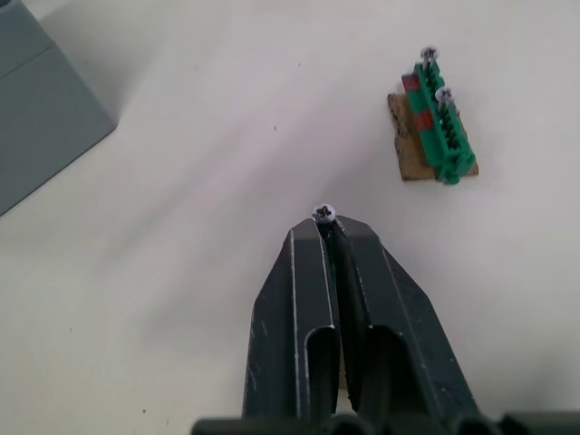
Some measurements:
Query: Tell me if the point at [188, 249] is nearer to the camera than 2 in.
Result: No.
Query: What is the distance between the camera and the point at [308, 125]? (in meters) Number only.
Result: 0.138
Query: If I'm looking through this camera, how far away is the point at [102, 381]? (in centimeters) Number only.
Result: 10.2
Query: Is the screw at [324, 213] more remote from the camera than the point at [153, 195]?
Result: No.
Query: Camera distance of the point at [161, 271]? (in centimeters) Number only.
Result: 11.6
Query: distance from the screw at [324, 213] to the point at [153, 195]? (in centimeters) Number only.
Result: 6.5
